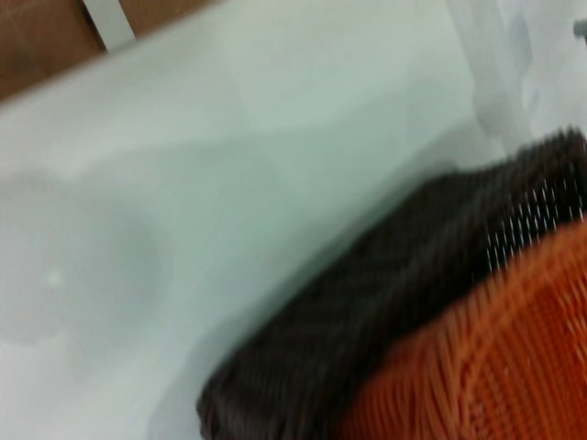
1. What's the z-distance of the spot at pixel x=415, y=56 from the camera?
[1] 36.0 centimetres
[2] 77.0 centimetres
[1] 36.0 centimetres
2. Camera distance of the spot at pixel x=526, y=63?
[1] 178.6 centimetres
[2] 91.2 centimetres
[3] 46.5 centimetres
[3] 46.5 centimetres
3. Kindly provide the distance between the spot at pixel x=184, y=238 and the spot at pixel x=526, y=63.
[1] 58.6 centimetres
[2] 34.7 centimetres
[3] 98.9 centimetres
[2] 34.7 centimetres
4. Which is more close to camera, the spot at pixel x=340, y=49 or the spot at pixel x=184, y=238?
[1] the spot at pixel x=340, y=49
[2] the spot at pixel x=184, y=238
[2] the spot at pixel x=184, y=238
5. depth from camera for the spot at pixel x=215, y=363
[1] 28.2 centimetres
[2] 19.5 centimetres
[1] 28.2 centimetres
